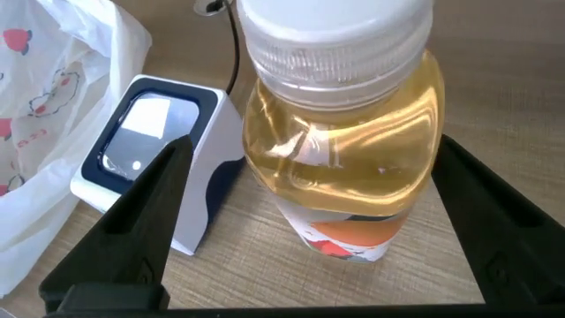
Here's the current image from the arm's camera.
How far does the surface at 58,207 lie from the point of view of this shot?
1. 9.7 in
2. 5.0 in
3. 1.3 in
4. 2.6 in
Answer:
1.
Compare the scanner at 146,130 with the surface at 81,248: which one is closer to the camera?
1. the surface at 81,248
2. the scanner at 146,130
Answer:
1.
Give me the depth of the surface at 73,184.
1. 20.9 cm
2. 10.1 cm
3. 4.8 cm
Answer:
1.
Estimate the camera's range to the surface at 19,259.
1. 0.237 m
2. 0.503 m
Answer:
1.
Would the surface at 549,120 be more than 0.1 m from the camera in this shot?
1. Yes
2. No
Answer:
1.
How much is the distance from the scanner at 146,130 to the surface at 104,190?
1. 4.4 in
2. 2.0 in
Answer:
2.
